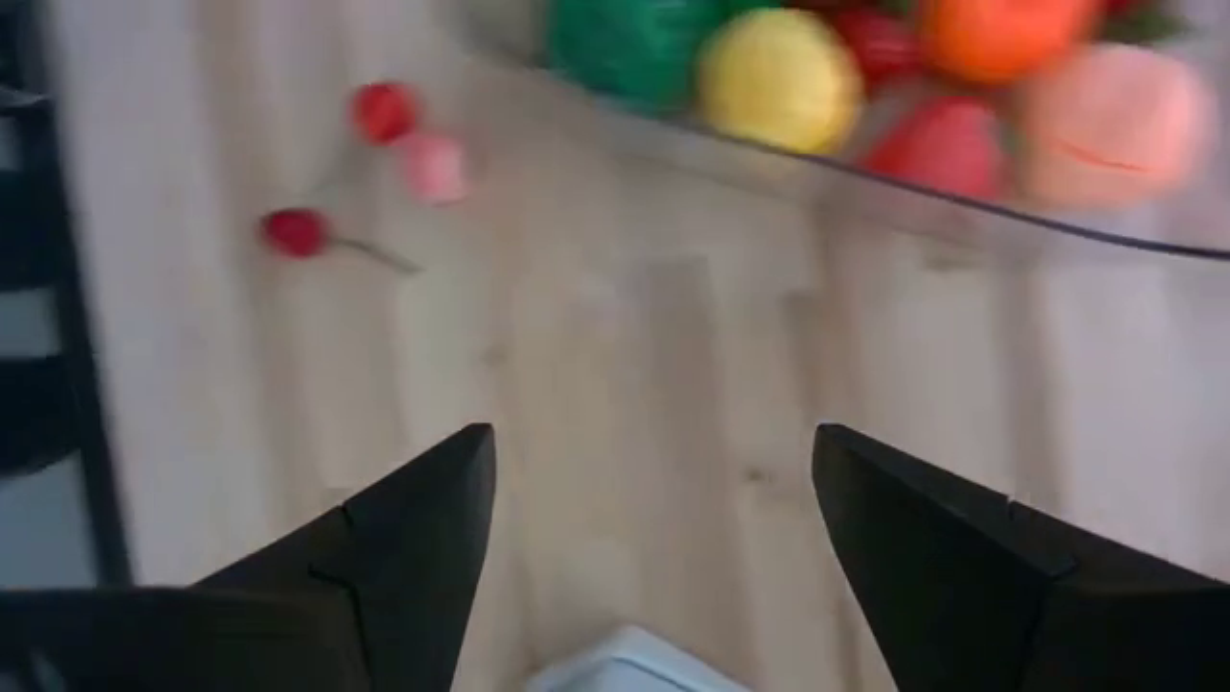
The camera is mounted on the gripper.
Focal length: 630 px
Does the small red ball at pixel x=381, y=106 measure less than 6 cm from side to side? (Y/N) Answer: Y
If I drew a straight line from the yellow fruit at pixel x=779, y=75 to the small red ball at pixel x=381, y=106, how long would it be? Answer: 15.2 cm
